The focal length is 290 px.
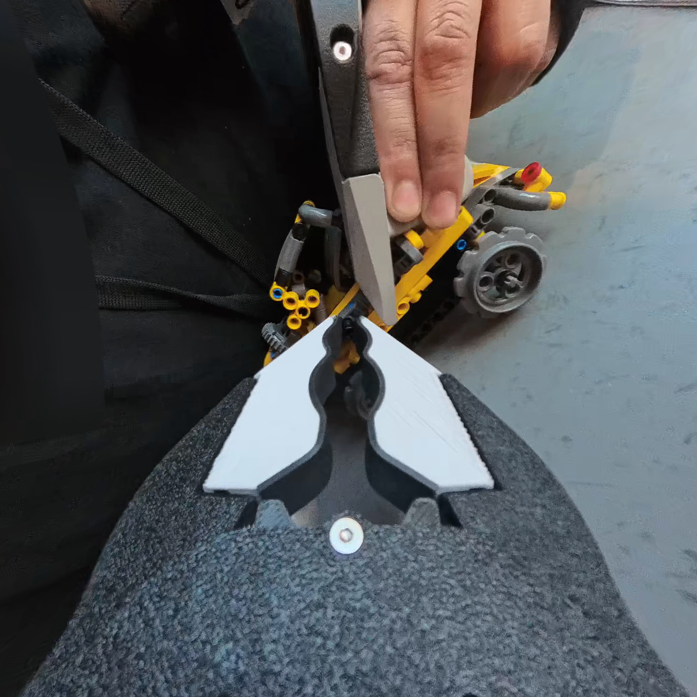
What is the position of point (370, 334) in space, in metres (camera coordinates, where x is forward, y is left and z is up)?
(0.118, -0.009, 0.006)

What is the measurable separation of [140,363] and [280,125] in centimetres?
15.7

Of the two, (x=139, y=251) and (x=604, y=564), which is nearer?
(x=604, y=564)

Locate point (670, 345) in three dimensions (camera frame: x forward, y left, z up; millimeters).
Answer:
(95, -105, 1)

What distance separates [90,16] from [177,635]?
0.199m

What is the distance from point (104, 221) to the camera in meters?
0.137

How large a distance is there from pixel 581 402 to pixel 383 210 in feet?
0.339

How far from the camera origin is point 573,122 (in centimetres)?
15.8

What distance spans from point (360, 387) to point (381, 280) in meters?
0.055

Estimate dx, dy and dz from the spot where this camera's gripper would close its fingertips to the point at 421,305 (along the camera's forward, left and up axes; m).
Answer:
(0.003, -0.039, 0.009)

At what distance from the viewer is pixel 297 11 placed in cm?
10.6

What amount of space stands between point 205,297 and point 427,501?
14.6cm

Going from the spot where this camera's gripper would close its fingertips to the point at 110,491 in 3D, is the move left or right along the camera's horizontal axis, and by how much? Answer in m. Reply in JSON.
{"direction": "left", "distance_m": 0.122}

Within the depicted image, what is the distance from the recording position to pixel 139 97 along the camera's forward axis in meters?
0.140

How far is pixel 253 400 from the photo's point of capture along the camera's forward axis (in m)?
0.085

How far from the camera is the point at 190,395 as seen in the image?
0.168 m

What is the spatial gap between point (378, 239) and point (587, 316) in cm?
8.9

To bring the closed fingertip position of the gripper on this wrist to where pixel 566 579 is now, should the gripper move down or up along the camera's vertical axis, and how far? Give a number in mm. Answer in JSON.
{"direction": "down", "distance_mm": 53}

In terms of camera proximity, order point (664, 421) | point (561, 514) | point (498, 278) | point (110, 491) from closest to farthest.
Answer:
point (561, 514) < point (664, 421) < point (498, 278) < point (110, 491)

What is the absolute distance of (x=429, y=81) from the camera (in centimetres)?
10.3

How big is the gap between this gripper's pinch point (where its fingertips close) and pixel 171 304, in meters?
0.093

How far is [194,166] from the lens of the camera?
157 mm

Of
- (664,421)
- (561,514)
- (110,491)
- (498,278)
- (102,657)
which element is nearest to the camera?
(102,657)

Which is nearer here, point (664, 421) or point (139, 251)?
point (664, 421)

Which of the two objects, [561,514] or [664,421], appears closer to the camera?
[561,514]

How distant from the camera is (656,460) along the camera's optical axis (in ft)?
0.287

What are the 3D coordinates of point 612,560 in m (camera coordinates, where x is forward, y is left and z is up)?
(0.086, -0.078, -0.062)
